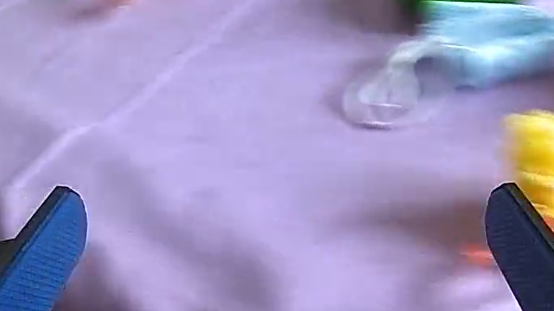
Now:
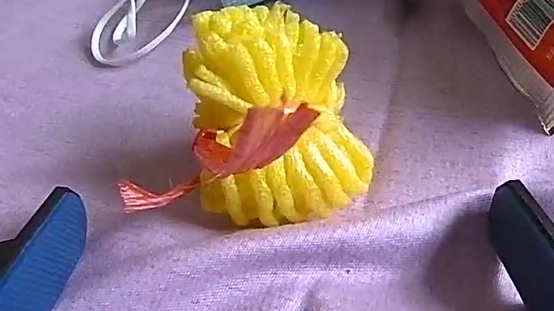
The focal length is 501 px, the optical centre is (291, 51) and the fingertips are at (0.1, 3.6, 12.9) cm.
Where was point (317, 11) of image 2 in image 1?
[542, 94]
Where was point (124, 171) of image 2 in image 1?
[437, 227]
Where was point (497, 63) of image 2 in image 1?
out of view
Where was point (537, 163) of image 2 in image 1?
out of view
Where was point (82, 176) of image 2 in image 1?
[399, 230]
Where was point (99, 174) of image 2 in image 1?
[414, 228]
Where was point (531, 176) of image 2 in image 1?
out of view
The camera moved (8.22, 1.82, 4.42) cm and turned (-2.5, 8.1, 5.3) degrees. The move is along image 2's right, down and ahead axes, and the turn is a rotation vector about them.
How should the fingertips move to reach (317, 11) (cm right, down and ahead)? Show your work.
In image 1: (542, 94)
Lens distortion: too large to triangulate
Estimated depth ≈ 20.5 cm
Right of the camera = (x - centre x) × depth / focal length = (317 - 291) × 20.5 / 501 = 1.1 cm
Down from the camera = (y - centre y) × depth / focal length = (11 - 51) × 20.5 / 501 = -1.6 cm
From the fingertips = (right, down, depth) - fingertips = (1.1, -1.6, 20.5) - (0.1, 3.6, 12.9) = (1.0, -5.2, 7.6) cm
If I closed now, would that point be between the fingertips? no
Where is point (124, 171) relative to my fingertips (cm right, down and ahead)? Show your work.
In image 1: (437, 227)
Lens distortion: too large to triangulate
Estimated depth ≈ 14.3 cm
Right of the camera ≈ -5.0 cm
Down from the camera ≈ 3.7 cm
From the fingertips = (right, down, depth) - fingertips = (-5.0, 3.7, 14.3) - (0.1, 3.6, 12.9) = (-5.1, 0.1, 1.4) cm
If I closed now, would that point be between the fingertips? no
